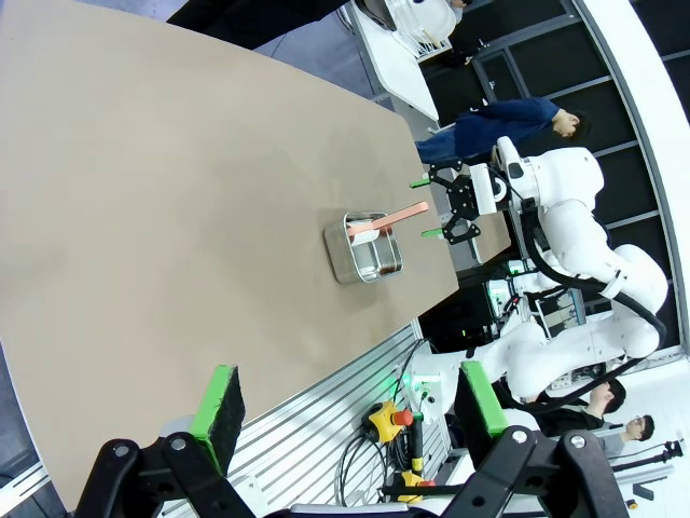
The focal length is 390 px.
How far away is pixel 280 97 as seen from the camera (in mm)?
688

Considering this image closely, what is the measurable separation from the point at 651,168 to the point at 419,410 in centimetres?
416.0

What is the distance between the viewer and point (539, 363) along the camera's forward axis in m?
0.865

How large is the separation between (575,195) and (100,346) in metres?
0.708

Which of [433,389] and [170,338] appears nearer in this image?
[170,338]

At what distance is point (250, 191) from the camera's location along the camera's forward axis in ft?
1.856

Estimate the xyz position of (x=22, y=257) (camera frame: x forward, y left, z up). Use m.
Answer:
(0.281, 0.303, 0.008)

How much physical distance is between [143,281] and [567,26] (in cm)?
514.2

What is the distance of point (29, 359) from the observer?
267 millimetres

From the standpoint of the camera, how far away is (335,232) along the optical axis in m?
0.663

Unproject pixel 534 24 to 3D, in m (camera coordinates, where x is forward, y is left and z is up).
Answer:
(3.768, -2.338, 2.954)

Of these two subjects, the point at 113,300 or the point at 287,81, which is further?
the point at 287,81

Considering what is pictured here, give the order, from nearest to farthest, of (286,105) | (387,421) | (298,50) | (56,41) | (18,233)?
(18,233) < (56,41) < (286,105) < (387,421) < (298,50)

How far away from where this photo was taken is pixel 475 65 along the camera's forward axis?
4.477 m

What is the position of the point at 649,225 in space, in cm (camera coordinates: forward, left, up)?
(352.9, -352.5, 46.4)

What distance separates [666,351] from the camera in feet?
11.565

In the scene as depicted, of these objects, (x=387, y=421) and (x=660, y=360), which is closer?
(x=387, y=421)

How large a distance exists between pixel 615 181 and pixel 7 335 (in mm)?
4979

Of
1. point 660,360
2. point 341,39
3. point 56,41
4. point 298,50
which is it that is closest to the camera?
point 56,41

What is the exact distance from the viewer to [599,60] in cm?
340.7

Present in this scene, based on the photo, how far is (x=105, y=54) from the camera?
15.37 inches

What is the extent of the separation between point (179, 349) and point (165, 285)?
0.074 meters

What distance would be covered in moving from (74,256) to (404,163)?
3.090 feet
